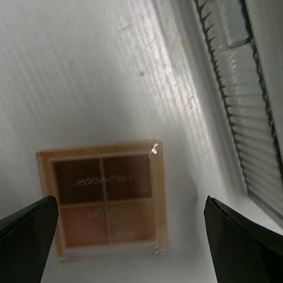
If you want to line up with the peach palette near <105, 201>, is it a left or a right move? left
